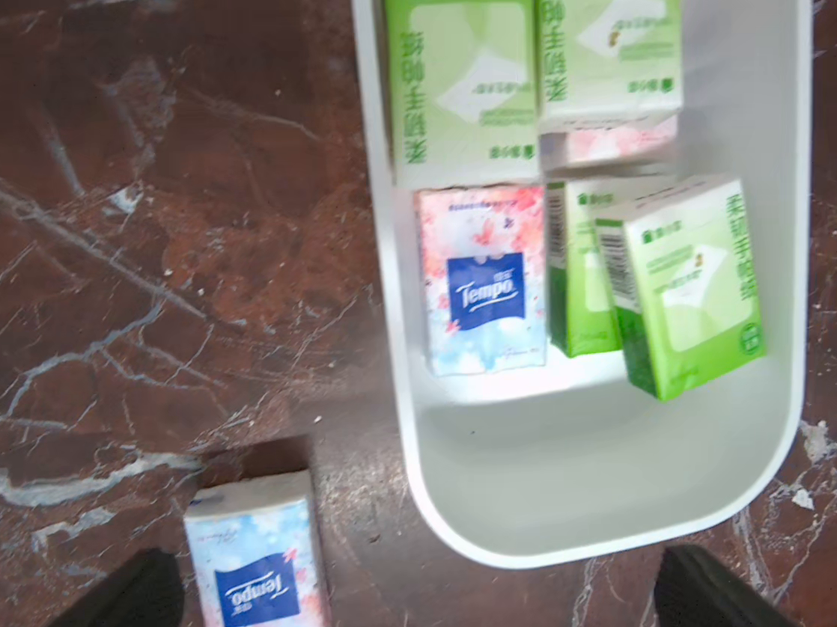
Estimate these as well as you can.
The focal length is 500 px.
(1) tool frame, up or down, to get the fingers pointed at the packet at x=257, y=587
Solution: down
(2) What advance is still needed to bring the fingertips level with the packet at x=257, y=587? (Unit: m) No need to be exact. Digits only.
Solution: 0.08
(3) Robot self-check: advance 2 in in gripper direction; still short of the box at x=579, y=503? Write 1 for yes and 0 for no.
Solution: 1
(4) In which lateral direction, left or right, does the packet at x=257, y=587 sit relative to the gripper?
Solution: left
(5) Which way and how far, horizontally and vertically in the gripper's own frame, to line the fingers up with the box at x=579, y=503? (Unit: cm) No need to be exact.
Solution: right: 7, then down: 9
